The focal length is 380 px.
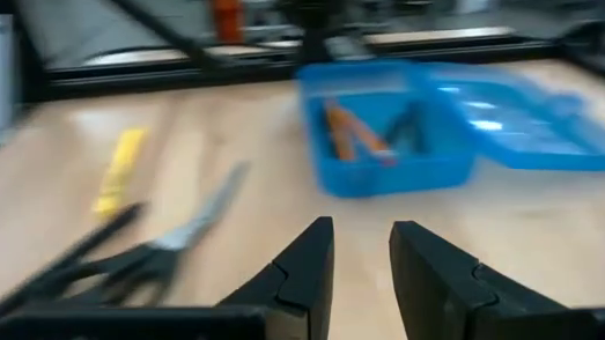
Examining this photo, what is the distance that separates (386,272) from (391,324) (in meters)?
0.036

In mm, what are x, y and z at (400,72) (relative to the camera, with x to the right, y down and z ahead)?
(120, -119, 446)

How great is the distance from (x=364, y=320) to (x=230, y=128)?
0.858 ft

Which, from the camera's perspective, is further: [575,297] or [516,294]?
[575,297]

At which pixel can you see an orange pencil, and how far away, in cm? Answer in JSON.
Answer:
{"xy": [349, 131], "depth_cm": 35.6}

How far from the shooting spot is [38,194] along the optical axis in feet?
1.080

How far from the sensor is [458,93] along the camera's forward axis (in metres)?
0.445

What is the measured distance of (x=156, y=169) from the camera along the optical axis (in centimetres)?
35.2

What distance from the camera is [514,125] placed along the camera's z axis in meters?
0.378

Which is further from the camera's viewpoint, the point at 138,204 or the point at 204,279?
the point at 138,204

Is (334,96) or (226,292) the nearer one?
(226,292)

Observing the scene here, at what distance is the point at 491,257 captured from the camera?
0.781ft

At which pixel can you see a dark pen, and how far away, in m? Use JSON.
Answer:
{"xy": [418, 127], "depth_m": 0.378}

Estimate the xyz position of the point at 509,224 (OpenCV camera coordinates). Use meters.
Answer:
(0.150, 0.040, 0.261)

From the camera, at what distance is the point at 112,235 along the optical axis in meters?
0.283

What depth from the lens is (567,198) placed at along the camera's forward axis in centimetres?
27.9

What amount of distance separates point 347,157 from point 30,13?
42.3 centimetres

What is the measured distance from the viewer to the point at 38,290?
0.239m

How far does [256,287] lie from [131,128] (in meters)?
0.402
